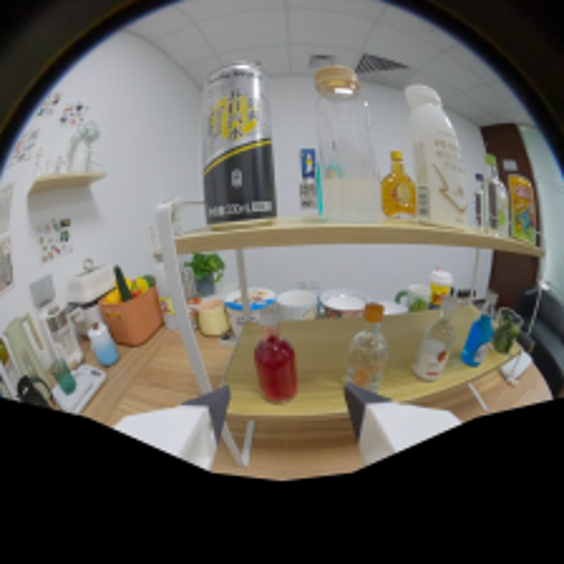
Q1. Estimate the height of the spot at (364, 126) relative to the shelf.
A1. 245 mm

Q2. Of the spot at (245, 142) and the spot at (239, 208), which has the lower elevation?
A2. The spot at (239, 208)

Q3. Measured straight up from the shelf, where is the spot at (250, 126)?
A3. 242 mm

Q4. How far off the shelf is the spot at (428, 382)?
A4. 0 mm

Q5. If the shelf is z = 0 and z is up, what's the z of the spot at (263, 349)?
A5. 65 mm

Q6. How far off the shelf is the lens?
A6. 179 mm

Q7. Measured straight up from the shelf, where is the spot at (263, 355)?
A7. 61 mm

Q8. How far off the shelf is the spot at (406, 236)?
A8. 163 mm

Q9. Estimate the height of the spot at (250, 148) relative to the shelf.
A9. 225 mm

